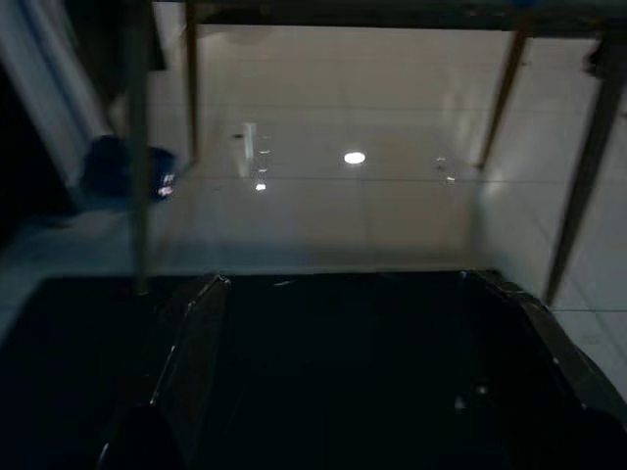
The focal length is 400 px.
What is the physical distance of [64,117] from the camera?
1185mm

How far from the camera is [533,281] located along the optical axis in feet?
3.651

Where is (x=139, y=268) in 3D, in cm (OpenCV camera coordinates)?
(-45.0, 9.2, 100.5)

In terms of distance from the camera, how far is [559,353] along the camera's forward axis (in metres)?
0.073

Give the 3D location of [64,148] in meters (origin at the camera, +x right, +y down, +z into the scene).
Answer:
(-0.758, -0.249, 1.190)

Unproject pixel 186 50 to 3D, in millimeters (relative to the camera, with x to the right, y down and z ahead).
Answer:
(-386, -530, 1170)

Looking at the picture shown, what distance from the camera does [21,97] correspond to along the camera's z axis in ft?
3.331

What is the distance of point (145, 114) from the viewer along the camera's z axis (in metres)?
0.802

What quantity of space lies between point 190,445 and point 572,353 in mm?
72

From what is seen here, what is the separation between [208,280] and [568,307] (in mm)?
1175

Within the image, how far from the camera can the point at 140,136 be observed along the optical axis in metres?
0.819

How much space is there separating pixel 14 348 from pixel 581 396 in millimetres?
1183

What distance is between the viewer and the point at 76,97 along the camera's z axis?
1.241 m

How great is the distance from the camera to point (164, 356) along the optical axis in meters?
0.075

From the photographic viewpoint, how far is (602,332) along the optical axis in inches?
39.55

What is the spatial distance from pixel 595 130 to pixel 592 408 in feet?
2.986
